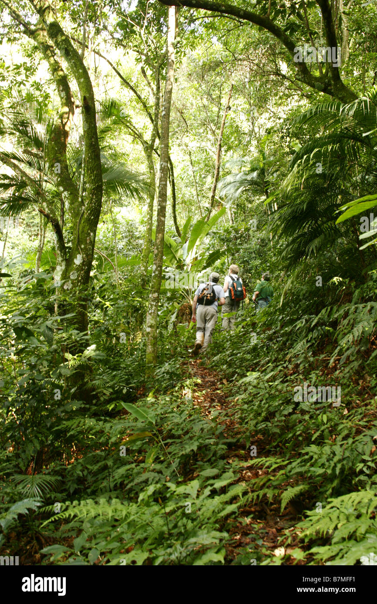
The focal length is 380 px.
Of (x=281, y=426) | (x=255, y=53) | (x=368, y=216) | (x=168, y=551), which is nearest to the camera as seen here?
(x=168, y=551)

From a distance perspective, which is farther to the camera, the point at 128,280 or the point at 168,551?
the point at 128,280

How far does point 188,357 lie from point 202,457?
406 centimetres

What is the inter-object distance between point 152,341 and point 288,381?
7.81ft

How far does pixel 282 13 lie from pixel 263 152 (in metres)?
5.31

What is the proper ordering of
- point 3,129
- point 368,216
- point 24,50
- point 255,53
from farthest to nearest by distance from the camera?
point 255,53 > point 24,50 > point 3,129 > point 368,216

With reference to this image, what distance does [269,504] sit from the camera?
2.83 m

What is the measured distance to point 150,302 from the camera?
20.4 feet

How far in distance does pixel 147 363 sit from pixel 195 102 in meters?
15.4

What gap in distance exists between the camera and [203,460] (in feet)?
11.3

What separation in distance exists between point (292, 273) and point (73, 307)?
3.19 metres

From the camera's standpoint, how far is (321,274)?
5.50 m

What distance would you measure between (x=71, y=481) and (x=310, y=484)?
2.05 metres

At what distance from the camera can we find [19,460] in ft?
10.9

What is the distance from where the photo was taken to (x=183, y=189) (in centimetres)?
2191

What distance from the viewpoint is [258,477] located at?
10.2 ft

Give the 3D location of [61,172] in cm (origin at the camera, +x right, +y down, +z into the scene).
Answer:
(-185, -189, 553)

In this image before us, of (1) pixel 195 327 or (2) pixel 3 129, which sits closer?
(2) pixel 3 129

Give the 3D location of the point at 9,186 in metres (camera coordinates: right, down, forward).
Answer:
(-2.73, -1.77, 5.84)

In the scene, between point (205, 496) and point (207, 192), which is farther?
point (207, 192)

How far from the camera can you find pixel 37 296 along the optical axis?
4.14 meters

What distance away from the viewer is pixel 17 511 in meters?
2.26

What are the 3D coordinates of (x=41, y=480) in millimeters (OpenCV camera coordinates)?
(-1215, 1472, 3146)
